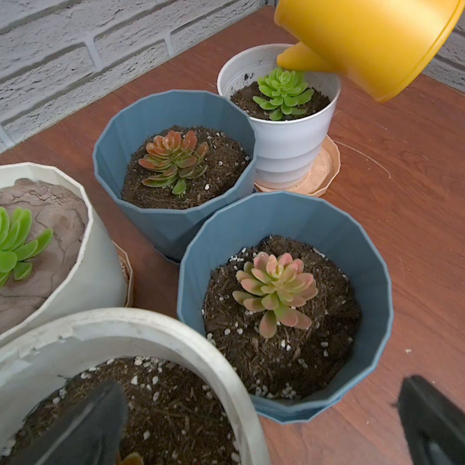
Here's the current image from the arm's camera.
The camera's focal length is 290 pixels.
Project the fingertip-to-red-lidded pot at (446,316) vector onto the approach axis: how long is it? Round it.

I can't spot any red-lidded pot.

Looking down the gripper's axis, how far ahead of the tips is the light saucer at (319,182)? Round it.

About 30 cm

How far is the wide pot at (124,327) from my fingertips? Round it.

About 10 cm

